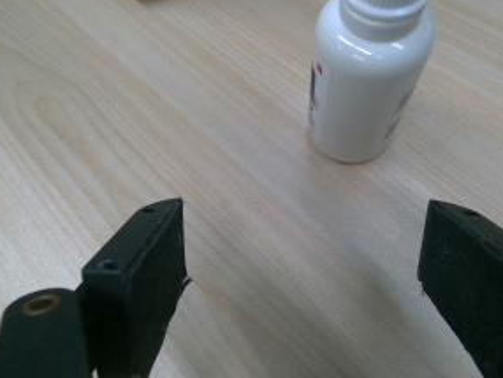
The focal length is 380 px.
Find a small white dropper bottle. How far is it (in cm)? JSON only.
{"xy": [375, 21], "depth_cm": 8.7}
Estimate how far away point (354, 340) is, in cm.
11.7
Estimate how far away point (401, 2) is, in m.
0.083
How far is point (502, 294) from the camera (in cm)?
6.7
